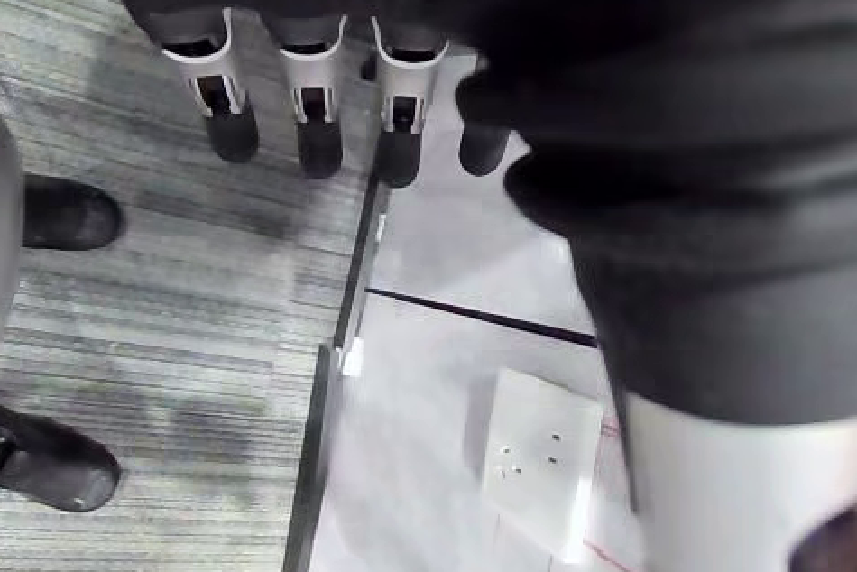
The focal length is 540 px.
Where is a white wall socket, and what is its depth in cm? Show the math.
Pixel: (542, 450)
Opposite edges: (528, 538), (551, 383)
Apparent size = √((551 − 528)² + (538 − 383)²) = 157 px
True size ≈ 8.9 cm
Depth = focal length × true size ÷ apparent size = 540 × 8.9 ÷ 157 = 30.6 cm
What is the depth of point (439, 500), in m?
0.404
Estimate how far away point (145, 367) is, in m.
0.580
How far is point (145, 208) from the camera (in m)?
0.570
